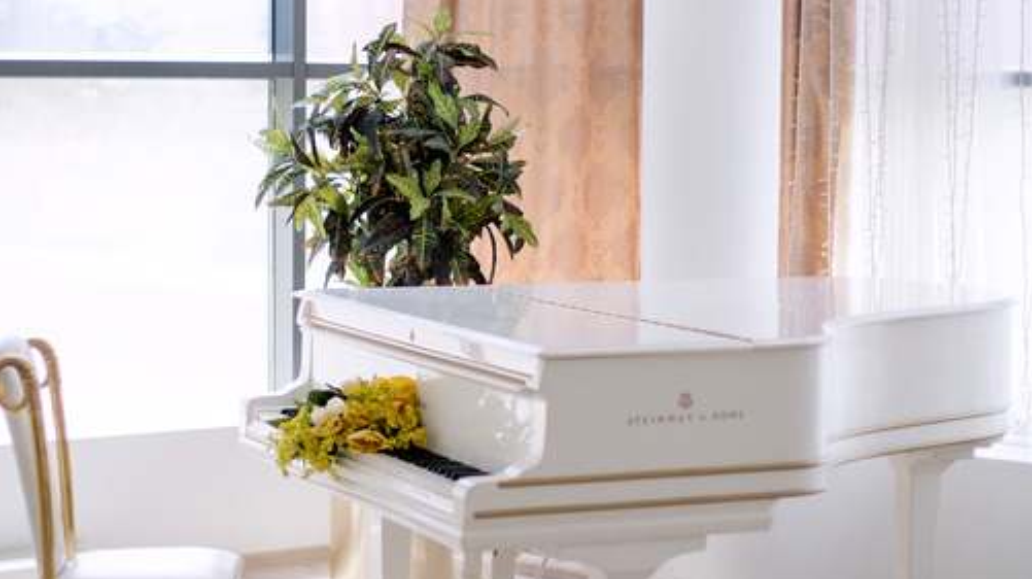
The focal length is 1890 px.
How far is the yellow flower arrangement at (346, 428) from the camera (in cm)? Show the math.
Opposite edges: (268, 446), (422, 410)
Actual size ~ 35.6 cm
Size in pixels = sqrt((422 - 268)**2 + (446 - 410)**2) = 158 px
Depth = focal length * actual size / size in pixels = 1890 * 35.6 / 158 = 425.8 cm
